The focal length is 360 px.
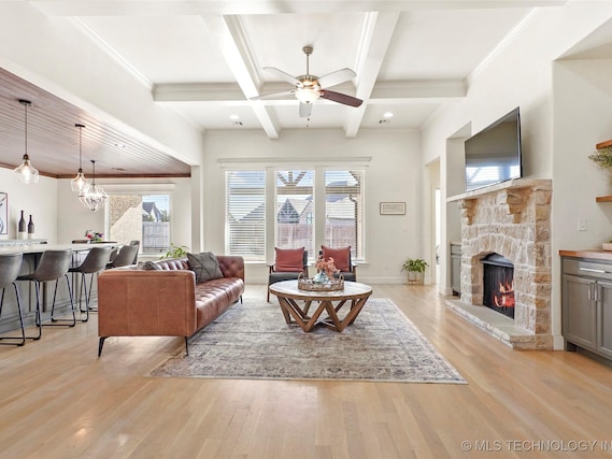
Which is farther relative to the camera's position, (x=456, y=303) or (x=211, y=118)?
(x=211, y=118)

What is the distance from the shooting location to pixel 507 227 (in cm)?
387

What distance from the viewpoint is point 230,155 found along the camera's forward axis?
763 centimetres

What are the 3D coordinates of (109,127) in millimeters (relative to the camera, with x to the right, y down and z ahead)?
(-2688, -1397, 5020)

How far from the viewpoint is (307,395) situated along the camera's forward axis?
2489 mm

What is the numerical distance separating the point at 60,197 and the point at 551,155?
1034cm

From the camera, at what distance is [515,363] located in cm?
300

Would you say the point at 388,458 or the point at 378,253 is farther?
the point at 378,253

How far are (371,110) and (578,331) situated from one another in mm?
4426

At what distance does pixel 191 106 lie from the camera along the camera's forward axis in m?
5.94

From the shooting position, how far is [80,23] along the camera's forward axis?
11.6ft

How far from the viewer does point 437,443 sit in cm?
191

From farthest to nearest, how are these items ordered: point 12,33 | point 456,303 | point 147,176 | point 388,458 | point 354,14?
point 147,176 > point 456,303 > point 354,14 > point 12,33 > point 388,458

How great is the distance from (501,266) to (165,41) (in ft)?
15.2

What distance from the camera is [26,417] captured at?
224 cm

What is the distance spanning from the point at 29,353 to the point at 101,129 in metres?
3.09

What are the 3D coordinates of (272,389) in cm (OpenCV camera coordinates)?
(-24, 114, 258)

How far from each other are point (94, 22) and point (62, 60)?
52cm

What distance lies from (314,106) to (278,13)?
2.99m

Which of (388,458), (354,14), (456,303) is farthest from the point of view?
(456,303)

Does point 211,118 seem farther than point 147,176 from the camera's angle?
No

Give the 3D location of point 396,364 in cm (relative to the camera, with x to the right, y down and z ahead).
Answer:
(75, 113, 300)

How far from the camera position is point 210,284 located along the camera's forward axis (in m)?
4.75
